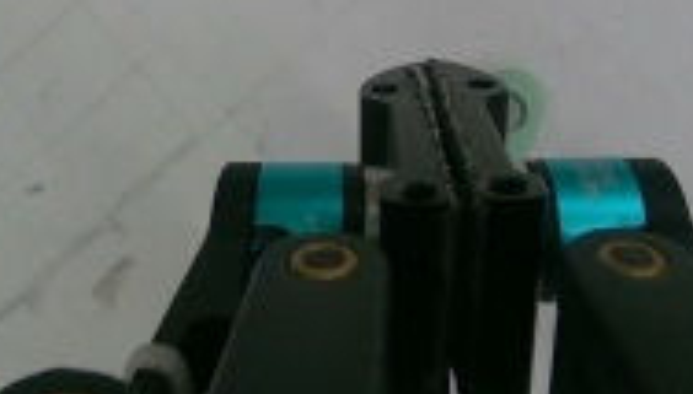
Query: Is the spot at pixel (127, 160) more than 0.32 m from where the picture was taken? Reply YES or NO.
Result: NO
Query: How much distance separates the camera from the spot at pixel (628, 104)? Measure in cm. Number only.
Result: 15.6
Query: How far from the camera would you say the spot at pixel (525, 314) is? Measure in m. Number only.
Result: 0.080
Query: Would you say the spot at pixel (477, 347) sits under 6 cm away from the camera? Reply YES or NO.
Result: NO
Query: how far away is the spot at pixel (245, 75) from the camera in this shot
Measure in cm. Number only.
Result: 16.2
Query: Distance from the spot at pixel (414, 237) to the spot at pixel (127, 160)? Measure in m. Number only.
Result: 0.100
